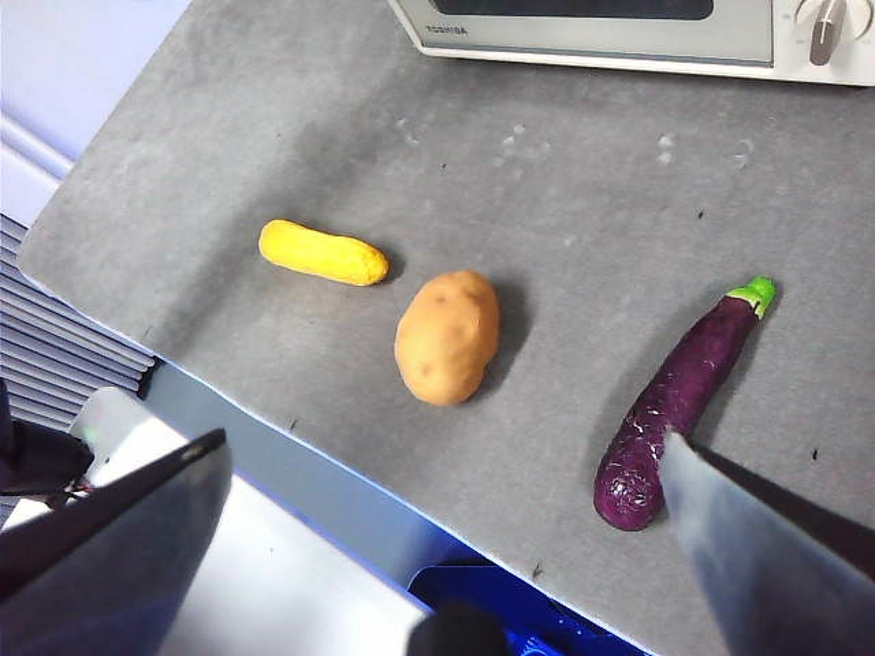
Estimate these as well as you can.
Query: Which way should you move, and how far in each direction, so you point directly at the cream Toshiba oven?
Result: right 4.5 inches, up 4.2 inches
Query: Tell me whether the jaws would still fall short of the tan potato once pushed 17 inches along their axis. True or false?
Result: false
Query: For the yellow corn cob, what's the left/right correction for the gripper?
Result: left 3.9 inches
Query: Which way should the end effector shift to line up with the green stem, left or right?
Result: right
Query: If the gripper moves 20 inches in the direction it points, is it still short of the yellow corn cob, or not? True or false?
Result: false
